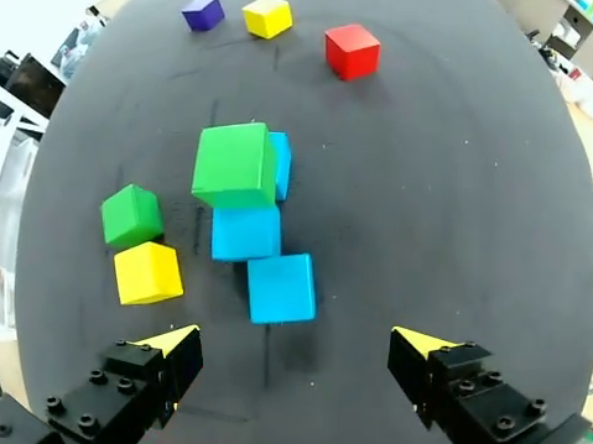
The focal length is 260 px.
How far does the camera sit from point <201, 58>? 20.0 cm.
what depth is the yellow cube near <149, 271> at 12.6 cm.
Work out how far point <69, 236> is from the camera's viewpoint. 17.2 cm.
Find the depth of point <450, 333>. 12.8 cm.
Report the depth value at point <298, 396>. 12.9 cm.
